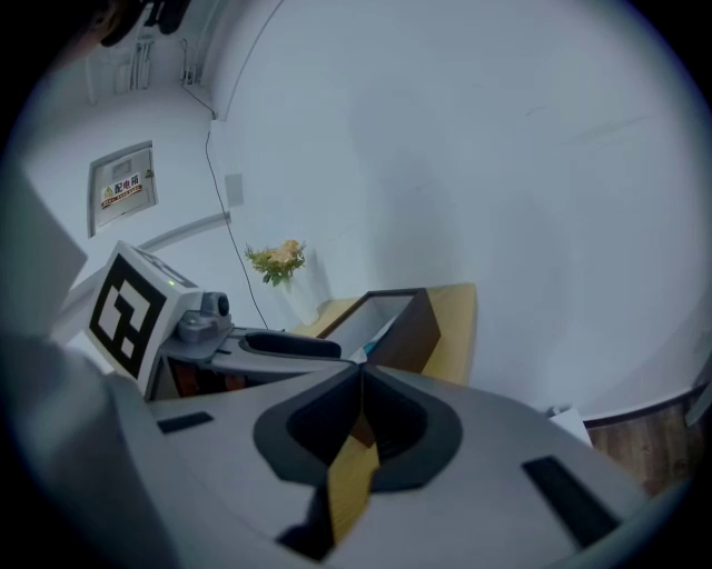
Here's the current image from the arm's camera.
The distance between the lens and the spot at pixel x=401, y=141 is 30.0 cm.
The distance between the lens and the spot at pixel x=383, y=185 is 37.4 cm.
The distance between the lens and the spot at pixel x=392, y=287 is 49.4 cm.
